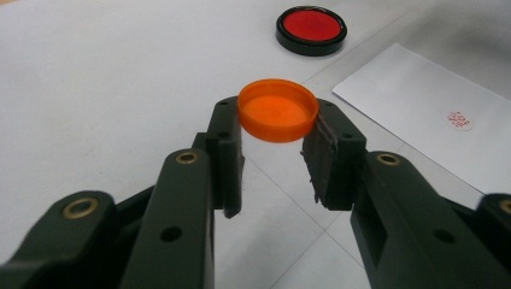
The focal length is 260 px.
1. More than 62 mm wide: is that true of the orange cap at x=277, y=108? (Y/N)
N.
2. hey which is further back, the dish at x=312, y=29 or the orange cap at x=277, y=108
The dish.
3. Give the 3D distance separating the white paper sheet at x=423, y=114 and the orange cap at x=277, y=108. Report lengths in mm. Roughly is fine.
160 mm.
